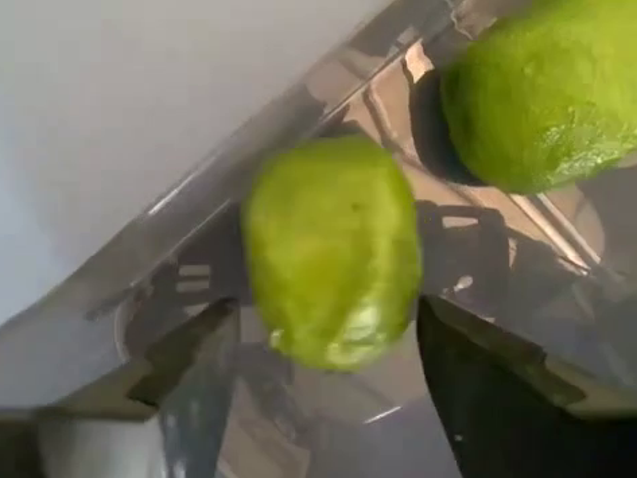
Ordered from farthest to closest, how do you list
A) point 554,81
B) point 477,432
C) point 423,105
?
point 423,105 → point 554,81 → point 477,432

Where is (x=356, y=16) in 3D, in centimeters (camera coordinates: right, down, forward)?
(1.1, -6.3, 12.4)

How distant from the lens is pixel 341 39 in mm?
126

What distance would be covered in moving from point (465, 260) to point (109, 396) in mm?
106

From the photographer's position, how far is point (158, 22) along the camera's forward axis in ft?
0.41

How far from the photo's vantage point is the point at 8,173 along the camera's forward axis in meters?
0.14

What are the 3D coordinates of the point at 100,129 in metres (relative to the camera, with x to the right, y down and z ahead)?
(-0.067, -0.034, 0.131)

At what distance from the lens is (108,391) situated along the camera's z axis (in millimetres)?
61

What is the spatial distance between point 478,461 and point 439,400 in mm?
17

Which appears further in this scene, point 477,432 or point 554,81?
point 554,81

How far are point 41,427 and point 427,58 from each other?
124 millimetres

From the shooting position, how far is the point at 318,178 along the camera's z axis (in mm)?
102

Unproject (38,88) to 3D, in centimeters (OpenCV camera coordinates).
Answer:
(-8.6, -4.6, 12.9)

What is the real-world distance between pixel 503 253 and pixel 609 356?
0.147 feet

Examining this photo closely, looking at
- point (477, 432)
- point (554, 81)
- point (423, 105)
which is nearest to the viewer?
point (477, 432)

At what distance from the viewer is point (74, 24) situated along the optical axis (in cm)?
12.5

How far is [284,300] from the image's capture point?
3.93 inches

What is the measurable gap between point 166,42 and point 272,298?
0.08m

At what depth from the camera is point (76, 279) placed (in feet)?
0.46

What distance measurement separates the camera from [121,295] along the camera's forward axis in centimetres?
14.2

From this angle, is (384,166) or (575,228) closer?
(384,166)

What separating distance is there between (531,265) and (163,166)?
0.379 feet

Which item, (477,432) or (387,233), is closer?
(477,432)
